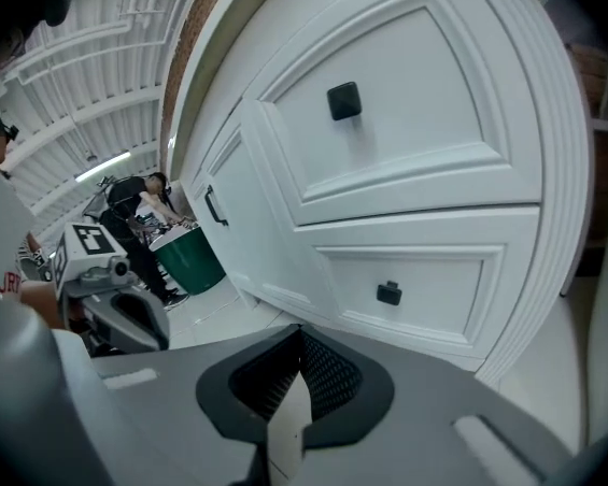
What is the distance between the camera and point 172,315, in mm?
1108mm.

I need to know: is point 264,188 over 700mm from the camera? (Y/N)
N.

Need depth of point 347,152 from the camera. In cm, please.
16.2cm.

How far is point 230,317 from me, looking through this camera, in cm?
83.9cm.

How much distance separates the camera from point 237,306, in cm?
91.2cm.

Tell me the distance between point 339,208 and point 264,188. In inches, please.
5.7in.

